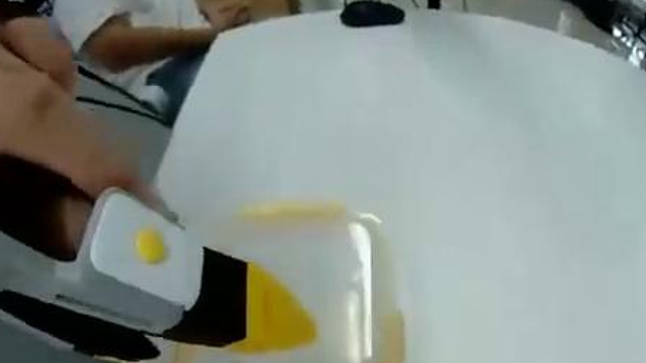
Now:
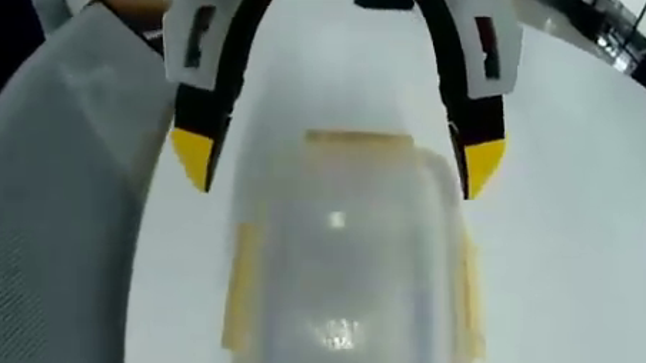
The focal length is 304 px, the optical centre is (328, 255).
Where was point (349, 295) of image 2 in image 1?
[310, 350]
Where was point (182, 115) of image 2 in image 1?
moved
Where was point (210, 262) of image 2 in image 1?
hidden
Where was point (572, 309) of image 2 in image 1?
[560, 357]
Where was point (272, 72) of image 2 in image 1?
[251, 113]
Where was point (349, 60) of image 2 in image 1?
[328, 92]
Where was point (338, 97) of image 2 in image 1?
[312, 138]
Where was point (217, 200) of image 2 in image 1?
hidden
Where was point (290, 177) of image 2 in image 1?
[260, 231]
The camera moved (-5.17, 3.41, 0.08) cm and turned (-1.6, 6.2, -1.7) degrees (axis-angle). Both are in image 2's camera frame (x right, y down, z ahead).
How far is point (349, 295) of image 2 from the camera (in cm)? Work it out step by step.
Same point in image 1: (310, 350)
Lens distortion: small
With the camera's turn undone = (310, 350) rotated by (1.6, -6.2, 1.7) degrees = (274, 341)
Shift in x = 274 - 349 = -75 px
Pixels from centre = 274 - 328 = -54 px
Depth = (focal length * move right - pixels from centre * move ahead) / shift = (304 * (-5.17) - (-54) * 0.08) / (-75) = (-1571.68 - (-4.32)) / (-75) = -1567.36 / (-75) = 20.9 cm
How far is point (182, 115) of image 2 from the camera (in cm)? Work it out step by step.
Same point in image 1: it moved, so can't triangulate
Depth: about 11.4 cm
